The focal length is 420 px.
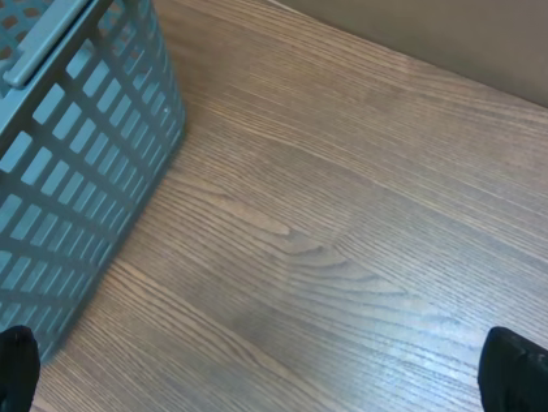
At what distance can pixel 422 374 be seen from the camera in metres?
0.409

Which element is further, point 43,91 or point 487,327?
point 487,327

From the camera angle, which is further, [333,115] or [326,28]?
[326,28]

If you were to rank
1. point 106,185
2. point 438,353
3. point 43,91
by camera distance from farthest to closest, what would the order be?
1. point 438,353
2. point 106,185
3. point 43,91

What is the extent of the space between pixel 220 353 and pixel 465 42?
0.430 meters

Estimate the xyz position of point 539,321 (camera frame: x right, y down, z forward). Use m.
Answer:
(0.253, 0.110, 0.414)

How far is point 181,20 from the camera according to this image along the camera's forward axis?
22.47 inches

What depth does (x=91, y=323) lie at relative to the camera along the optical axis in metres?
0.451

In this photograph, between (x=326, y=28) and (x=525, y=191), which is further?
(x=326, y=28)

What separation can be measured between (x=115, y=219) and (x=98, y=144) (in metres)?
0.106

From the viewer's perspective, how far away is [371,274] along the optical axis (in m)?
0.442

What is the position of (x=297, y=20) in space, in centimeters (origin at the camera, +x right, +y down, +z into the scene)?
(3.0, -24.3, 55.2)

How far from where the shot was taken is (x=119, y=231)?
1.415 ft

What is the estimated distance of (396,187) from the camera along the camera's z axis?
469mm

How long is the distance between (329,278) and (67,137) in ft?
0.932

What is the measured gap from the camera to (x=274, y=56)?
0.537 meters

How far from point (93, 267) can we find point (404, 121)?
0.374 meters

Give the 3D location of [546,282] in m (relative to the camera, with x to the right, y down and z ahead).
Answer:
(0.265, 0.074, 0.425)

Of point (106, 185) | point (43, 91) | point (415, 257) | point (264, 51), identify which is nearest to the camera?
point (43, 91)

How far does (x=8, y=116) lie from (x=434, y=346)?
0.400 metres

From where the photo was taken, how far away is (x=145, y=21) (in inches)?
12.28

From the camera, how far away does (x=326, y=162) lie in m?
0.485

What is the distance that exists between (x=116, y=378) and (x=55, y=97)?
0.303 m
